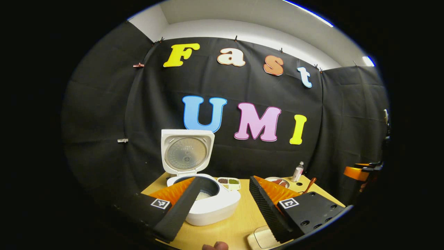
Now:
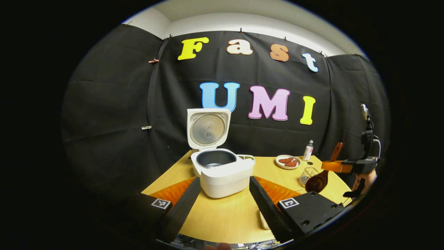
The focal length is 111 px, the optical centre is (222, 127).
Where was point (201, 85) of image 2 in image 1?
[184, 98]
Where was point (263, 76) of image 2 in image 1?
[253, 92]
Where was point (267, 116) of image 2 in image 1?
[254, 137]
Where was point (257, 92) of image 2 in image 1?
[246, 110]
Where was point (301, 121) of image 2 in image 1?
[290, 141]
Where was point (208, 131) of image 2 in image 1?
[187, 156]
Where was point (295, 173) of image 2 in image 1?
hidden
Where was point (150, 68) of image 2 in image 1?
[132, 73]
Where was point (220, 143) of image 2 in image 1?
[200, 168]
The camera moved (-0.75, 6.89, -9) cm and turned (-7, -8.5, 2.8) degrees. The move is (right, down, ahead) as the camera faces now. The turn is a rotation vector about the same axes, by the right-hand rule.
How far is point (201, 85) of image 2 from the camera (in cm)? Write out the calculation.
In image 1: (184, 98)
Lens distortion: too large to triangulate
Depth ≈ 85.2 cm
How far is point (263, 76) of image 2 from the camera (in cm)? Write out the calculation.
In image 1: (253, 92)
Lens distortion: too large to triangulate
Depth ≈ 78.4 cm
